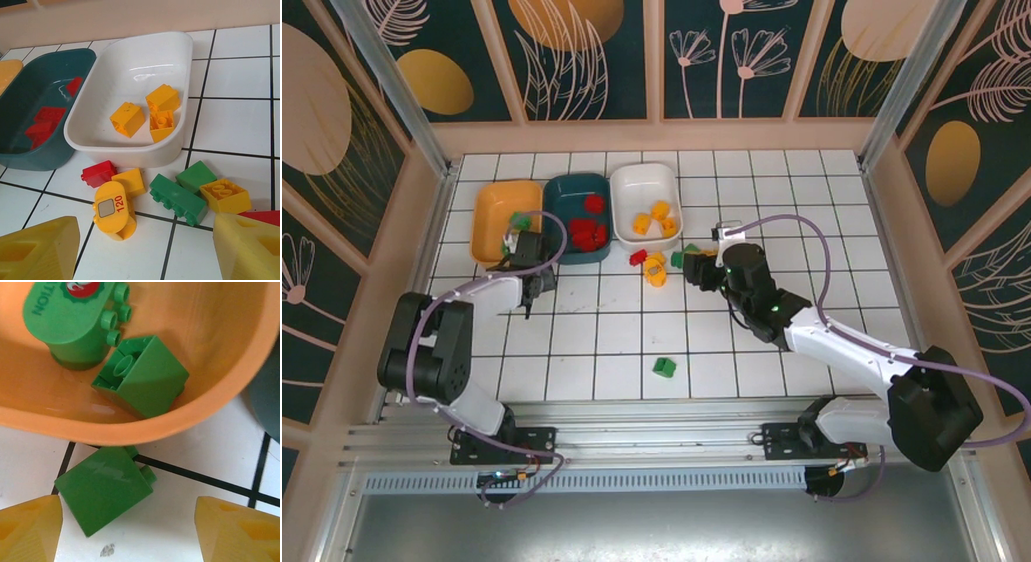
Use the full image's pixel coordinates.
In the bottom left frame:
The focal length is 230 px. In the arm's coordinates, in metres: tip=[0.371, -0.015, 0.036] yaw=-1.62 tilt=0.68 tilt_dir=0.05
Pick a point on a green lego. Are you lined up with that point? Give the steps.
Green lego: at (106, 489)
Spot straight below the gripper: (130, 502)
Gap right in the image ≈ -0.012 m
Gap up in the image ≈ 0.006 m
Image right, in the arm's axes = (cos(yaw), sin(yaw)) = (cos(-1.62), sin(-1.62)) = (-0.049, -0.999)
Image up, in the arm's axes = (-sin(yaw), cos(yaw)) = (0.999, -0.049)
Move = gap right × image right + gap up × image up = -0.012 × (-0.049, -0.999) + 0.006 × (0.999, -0.049) = (0.007, 0.012) m
New position = tip + move = (0.371, -0.015) + (0.007, 0.012) = (0.378, -0.003) m
Length of the move = √(0.007² + 0.012²) = 0.014 m
Lined up (within 0.02 m)? 0.014 < 0.02, so yes
